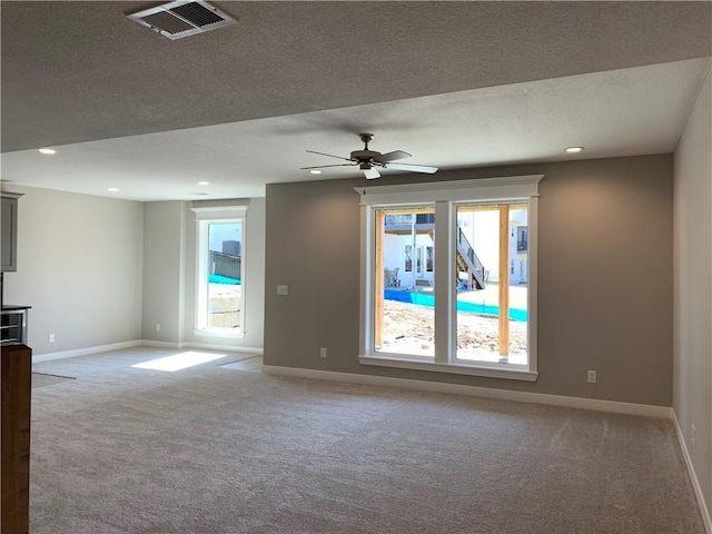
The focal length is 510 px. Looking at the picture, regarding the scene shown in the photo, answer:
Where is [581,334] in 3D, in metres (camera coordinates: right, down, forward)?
(2.25, 0.67, 5.08)

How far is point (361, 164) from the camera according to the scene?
4246 millimetres

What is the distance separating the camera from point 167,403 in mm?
5090

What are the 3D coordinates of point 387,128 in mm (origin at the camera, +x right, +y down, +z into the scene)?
(250, -1093, 4016)

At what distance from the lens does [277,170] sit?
578cm

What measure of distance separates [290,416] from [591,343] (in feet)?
9.90

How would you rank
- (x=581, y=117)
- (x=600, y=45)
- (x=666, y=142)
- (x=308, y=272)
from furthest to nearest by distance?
(x=308, y=272)
(x=666, y=142)
(x=581, y=117)
(x=600, y=45)

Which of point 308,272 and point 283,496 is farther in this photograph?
point 308,272

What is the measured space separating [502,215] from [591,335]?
5.11 ft

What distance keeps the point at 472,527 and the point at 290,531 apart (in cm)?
97

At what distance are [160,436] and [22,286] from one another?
4355 millimetres

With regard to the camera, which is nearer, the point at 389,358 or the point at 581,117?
the point at 581,117

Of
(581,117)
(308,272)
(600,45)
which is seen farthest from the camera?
(308,272)

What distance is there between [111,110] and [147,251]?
6.30m

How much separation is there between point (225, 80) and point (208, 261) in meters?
6.47

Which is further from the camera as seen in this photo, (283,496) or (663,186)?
(663,186)

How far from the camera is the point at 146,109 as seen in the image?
2953 mm

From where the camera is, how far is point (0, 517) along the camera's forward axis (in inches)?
60.8

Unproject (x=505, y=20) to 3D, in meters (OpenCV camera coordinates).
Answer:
(0.53, -0.87, 1.80)

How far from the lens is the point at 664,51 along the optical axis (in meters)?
2.02

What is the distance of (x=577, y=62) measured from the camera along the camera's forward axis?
2.15 m

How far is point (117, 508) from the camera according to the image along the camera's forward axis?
2881 millimetres

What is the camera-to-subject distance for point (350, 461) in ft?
12.0
